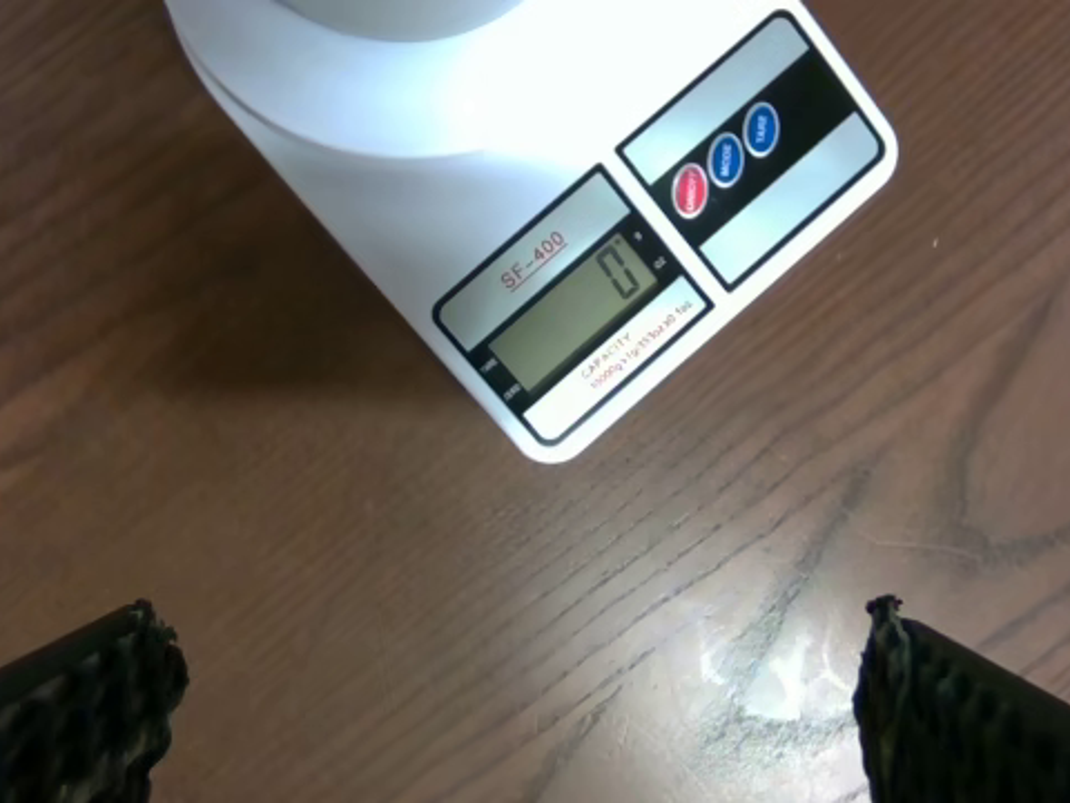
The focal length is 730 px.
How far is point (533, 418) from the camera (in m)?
0.218
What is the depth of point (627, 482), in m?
0.236
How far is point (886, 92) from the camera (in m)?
0.238
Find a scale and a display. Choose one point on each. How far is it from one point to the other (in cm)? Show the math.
Scale: at (576, 163), depth ≈ 21.3 cm
Display: at (596, 293), depth ≈ 21.7 cm
Difference in the image plane ≈ 3.8 cm
Depth difference = 21.7 - 21.3 = 0.4 cm
Distance = √(difference in the image plane² + depth difference²) = √(3.8² + 0.4²) = 3.8 cm
